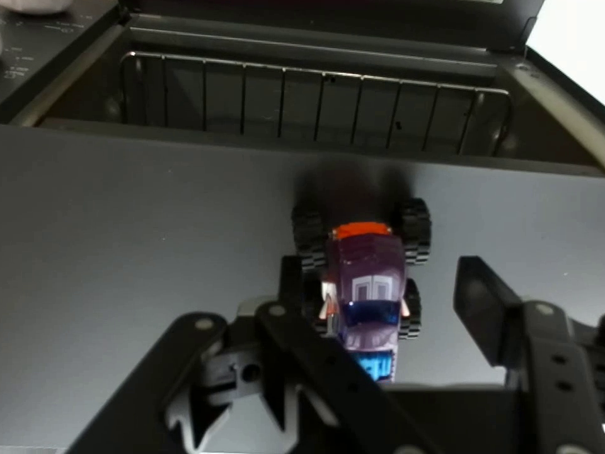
**How long would a straight line from the oven at x=79, y=252 to the toy car at x=370, y=271 be? [millimeters] Reply in plain English.**
That's roughly 132 mm.

**please estimate depth for the spot at x=191, y=326
[millimeters] Reply in plain English.**
Looks like 113 mm.

**What is the distance between the camera and the oven at x=79, y=252? [millimeters] Reply in plain English.**
Roughly 206 mm from the viewpoint.

**From where the camera sits, does the toy car at x=370, y=271 lie nearer than the spot at x=137, y=229?**
yes

**Tell me which of the spot at x=346, y=385 and the spot at x=63, y=273 is more distant from the lens. Reply in plain English.**
Farther: the spot at x=63, y=273

